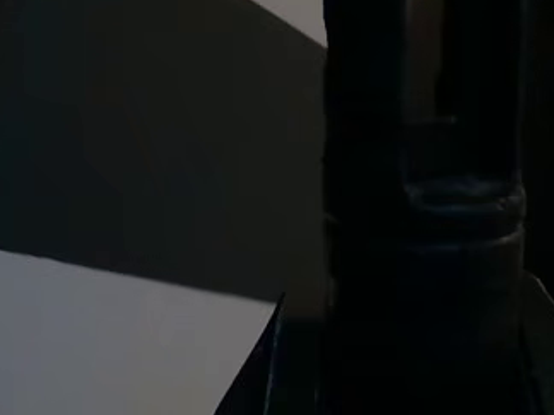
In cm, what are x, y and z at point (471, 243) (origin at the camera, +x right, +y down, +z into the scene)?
(1.9, 0.4, 6.7)

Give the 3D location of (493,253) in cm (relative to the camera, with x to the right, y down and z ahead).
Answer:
(2.2, 0.5, 6.9)

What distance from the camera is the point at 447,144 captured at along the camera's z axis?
68 mm

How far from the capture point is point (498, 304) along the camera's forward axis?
0.072 metres

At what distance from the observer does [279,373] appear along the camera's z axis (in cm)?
7.6

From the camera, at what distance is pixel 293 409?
2.82 inches

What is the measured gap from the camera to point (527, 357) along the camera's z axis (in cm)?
7.6

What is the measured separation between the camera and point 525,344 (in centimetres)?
7.8

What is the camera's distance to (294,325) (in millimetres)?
83

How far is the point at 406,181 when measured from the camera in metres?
0.065

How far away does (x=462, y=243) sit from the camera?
6.6 cm

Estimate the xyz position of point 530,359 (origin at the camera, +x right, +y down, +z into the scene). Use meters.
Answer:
(0.029, 0.017, 0.076)
